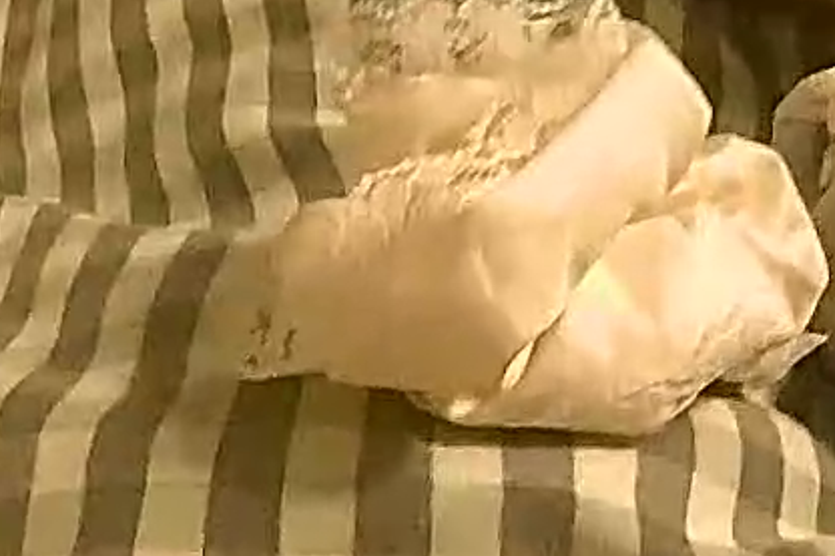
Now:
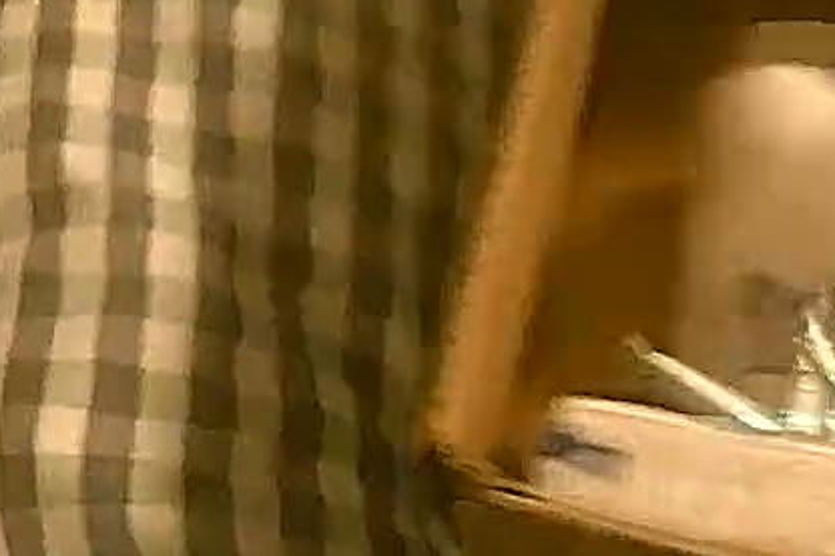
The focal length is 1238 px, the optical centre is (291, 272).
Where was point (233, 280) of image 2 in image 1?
out of view
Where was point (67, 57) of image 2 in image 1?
out of view
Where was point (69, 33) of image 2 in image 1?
out of view
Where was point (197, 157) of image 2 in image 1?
out of view
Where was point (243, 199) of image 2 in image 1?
out of view
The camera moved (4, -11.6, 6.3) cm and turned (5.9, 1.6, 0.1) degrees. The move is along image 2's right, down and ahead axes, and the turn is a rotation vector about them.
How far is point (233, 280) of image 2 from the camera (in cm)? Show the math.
Match in image 1: out of view, so can't triangulate
Estimated depth ≈ 25.1 cm
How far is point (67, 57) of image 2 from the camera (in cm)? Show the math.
Match in image 1: out of view, so can't triangulate
Estimated depth ≈ 27.2 cm
